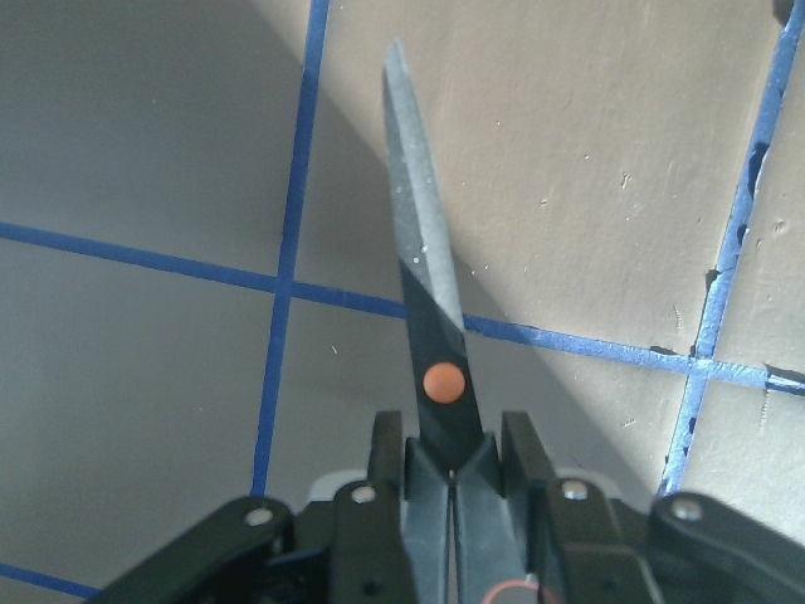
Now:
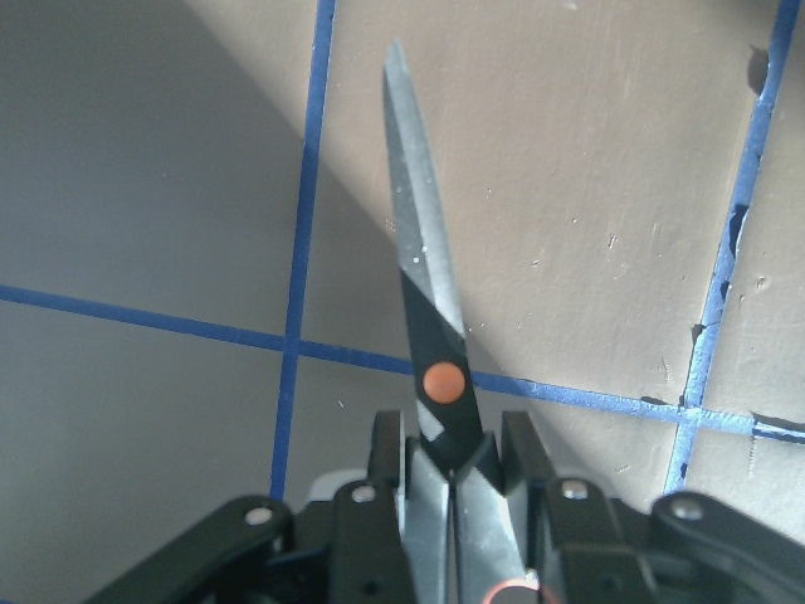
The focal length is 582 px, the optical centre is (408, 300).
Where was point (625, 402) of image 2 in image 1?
[633, 351]
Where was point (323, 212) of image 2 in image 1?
[321, 144]
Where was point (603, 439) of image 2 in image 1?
[608, 391]
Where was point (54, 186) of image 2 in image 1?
[36, 113]
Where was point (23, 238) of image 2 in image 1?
[1, 168]
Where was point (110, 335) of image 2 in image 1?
[91, 273]
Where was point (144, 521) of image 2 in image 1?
[122, 471]
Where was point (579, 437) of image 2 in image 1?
[583, 388]
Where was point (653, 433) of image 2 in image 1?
[661, 385]
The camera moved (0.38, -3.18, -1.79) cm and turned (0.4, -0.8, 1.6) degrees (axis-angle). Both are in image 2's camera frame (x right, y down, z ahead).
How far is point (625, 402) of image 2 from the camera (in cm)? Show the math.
In image 1: (633, 351)
Lens distortion: small
Corrected for the turn = (633, 351) rotated by (-0.4, 0.8, -1.6) degrees = (644, 349)
Shift in y = 349 - 402 = -53 px
Pixels from centre = 349 - 300 = 49 px
Depth = (focal length × move down - pixels from centre × move ahead) / shift = (582 × (-3.18) - 49 × (-1.79)) / (-53) = (-1850.76 - (-87.71)) / (-53) = -1763.05 / (-53) = 33.3 cm
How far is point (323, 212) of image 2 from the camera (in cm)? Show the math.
In image 1: (321, 144)
Lens distortion: small
Corrected for the turn = (321, 144) rotated by (-0.4, 0.8, -1.6) degrees = (325, 151)
Shift in y = 151 - 212 = -61 px
Pixels from centre = 151 - 300 = -149 px
Depth = (focal length × move down - pixels from centre × move ahead) / shift = (582 × (-3.18) - (-149) × (-1.79)) / (-61) = (-1850.76 - 266.71) / (-61) = -2117.47 / (-61) = 34.7 cm
